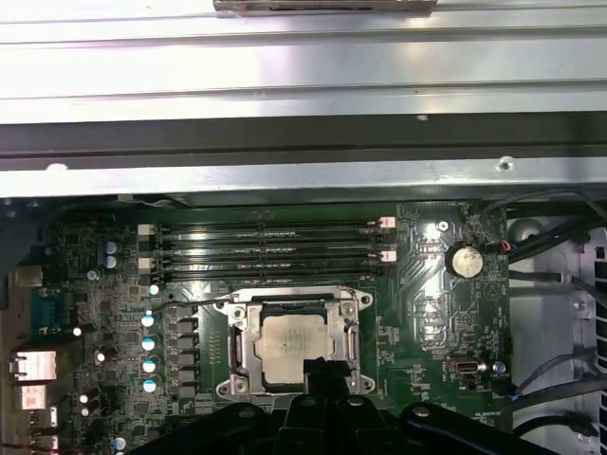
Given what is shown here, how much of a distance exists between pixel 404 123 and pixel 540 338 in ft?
0.800

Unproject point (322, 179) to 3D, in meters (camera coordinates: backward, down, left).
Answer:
(-0.098, -0.014, -0.005)

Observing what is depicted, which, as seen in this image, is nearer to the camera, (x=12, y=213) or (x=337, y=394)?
(x=337, y=394)

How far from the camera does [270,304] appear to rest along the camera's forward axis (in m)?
0.241

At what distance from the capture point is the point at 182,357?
0.241 meters

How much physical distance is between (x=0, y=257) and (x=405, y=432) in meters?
0.199

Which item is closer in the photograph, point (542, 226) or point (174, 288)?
point (174, 288)

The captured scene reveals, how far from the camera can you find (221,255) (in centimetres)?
24.6

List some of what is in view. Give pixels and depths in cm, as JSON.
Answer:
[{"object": "cpu", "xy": [296, 348], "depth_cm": 24.0}, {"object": "green motherboard", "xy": [417, 314], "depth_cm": 25.0}, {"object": "square metal-framed socket", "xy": [238, 350], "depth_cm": 24.2}, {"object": "round coin battery", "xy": [464, 261], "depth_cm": 24.4}]

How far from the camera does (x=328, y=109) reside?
10.88 inches

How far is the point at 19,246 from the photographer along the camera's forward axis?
19.0cm

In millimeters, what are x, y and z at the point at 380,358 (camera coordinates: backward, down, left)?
(-249, 84, -51)

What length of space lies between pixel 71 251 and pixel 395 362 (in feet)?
0.745

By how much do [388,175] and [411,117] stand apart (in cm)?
1.6

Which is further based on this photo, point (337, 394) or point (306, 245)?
point (306, 245)

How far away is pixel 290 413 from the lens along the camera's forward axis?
0.108 meters

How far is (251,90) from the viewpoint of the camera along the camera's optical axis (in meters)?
0.276

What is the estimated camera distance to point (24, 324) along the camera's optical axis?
8.93 inches
